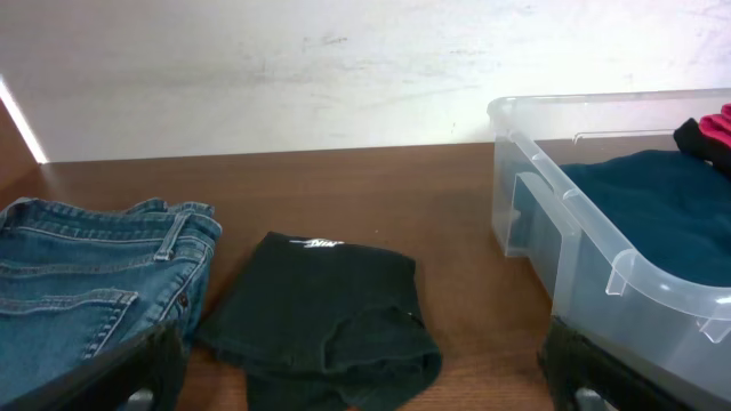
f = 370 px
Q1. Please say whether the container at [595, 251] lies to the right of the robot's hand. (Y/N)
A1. Y

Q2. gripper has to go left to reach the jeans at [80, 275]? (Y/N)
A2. Y

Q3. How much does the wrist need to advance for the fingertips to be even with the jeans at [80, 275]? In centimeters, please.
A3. ~19.1 cm

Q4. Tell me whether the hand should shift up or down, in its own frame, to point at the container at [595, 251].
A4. down

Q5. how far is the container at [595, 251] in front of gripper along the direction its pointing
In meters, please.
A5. ~0.095 m

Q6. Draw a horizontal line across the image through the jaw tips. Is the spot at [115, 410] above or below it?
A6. below

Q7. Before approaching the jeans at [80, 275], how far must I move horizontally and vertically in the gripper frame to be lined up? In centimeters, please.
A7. left 25.3 cm, down 12.4 cm

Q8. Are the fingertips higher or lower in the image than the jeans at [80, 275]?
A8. lower

